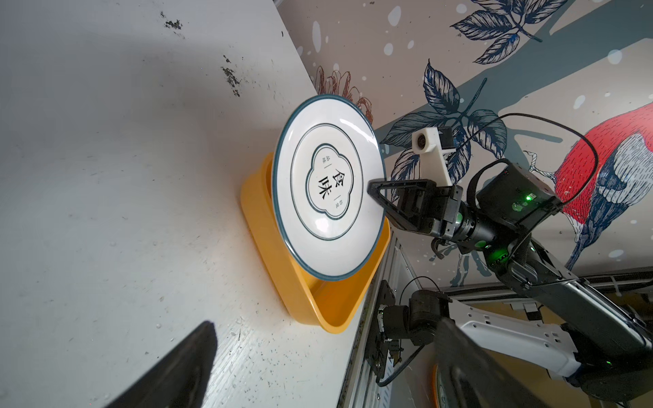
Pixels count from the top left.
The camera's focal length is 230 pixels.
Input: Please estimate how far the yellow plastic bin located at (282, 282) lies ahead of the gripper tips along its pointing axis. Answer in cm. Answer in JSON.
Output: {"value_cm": 16.3}
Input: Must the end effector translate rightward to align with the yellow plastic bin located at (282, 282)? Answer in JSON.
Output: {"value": false}
